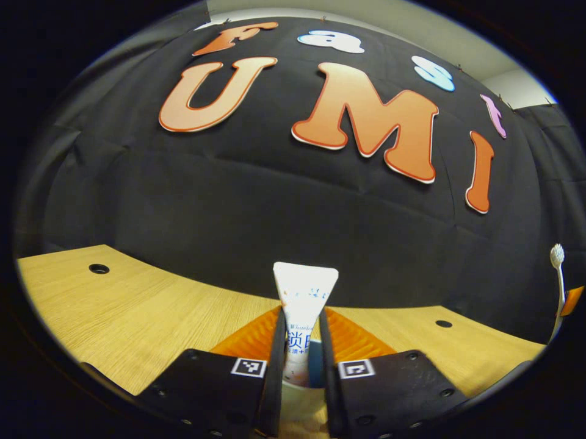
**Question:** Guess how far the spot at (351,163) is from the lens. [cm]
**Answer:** 40.4 cm

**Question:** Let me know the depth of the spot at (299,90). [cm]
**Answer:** 38.9 cm

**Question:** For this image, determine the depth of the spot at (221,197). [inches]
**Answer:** 16.1 in

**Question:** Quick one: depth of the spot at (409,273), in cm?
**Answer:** 43.0 cm

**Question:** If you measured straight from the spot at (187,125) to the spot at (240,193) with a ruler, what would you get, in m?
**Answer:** 0.265 m

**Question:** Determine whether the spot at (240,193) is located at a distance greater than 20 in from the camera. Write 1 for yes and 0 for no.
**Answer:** 0

